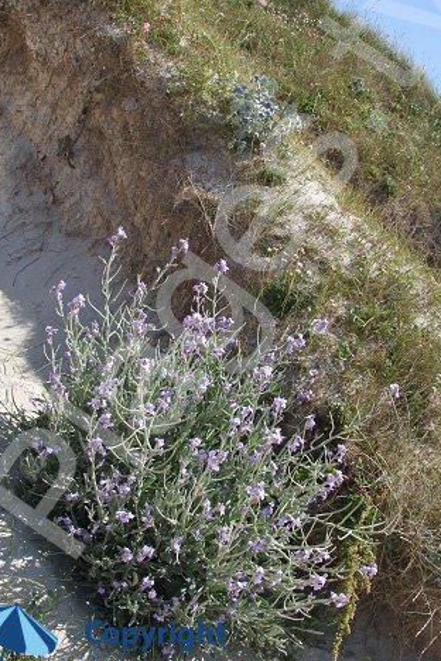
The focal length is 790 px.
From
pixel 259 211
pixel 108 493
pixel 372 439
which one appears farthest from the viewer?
pixel 259 211

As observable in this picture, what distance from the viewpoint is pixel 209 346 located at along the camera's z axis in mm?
4597

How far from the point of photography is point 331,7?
11.9 m

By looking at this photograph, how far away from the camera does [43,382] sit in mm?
5442

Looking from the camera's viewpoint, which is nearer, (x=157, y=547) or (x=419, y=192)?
(x=157, y=547)

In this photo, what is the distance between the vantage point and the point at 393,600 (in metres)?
4.58

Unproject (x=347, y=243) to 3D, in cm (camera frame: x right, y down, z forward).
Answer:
(98, -68, 611)

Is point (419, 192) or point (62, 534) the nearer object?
point (62, 534)

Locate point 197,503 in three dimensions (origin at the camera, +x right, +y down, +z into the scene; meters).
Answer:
(-0.12, 0.87, 4.03)

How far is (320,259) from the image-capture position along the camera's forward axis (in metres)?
5.85

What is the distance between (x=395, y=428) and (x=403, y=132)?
5525 mm

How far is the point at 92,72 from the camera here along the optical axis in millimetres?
6914

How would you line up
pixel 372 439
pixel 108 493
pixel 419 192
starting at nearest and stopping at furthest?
1. pixel 108 493
2. pixel 372 439
3. pixel 419 192

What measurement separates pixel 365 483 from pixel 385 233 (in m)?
2.95

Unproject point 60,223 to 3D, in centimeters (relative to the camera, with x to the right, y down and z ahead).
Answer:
(-139, -92, 683)

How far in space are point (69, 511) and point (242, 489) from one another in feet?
3.06

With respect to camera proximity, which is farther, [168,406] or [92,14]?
[92,14]

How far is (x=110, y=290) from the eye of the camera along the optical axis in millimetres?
6336

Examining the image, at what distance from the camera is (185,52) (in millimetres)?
6791

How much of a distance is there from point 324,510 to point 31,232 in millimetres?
3610

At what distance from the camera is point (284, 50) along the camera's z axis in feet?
31.4

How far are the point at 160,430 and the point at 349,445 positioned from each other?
134cm

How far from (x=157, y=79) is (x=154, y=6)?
914 mm
